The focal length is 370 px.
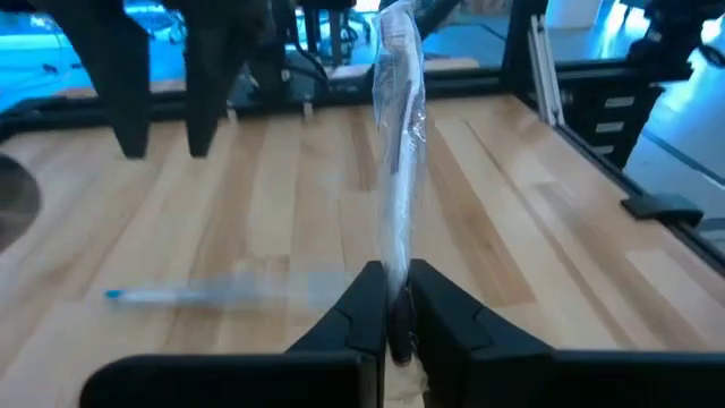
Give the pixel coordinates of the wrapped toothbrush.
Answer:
(393, 297)

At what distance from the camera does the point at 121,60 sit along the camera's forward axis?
0.531 ft

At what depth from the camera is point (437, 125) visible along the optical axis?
1.570 ft

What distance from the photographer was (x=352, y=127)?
0.481 meters

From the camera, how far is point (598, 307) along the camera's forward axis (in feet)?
0.823

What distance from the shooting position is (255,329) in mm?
248

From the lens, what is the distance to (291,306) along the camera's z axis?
0.262m

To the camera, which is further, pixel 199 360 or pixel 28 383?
pixel 28 383

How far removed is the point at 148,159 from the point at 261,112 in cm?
15.9

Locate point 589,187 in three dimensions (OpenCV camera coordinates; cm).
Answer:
(22.2, -2.0, 36.0)

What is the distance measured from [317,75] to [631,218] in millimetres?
426

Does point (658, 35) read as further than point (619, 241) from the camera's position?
Yes

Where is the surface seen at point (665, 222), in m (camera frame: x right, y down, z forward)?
(0.263, 0.013, 0.317)

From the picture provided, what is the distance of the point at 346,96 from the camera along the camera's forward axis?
0.530 m

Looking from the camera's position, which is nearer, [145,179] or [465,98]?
[145,179]

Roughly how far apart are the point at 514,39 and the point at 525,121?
12.7cm

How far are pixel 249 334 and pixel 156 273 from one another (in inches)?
4.18

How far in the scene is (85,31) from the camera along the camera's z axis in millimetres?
150
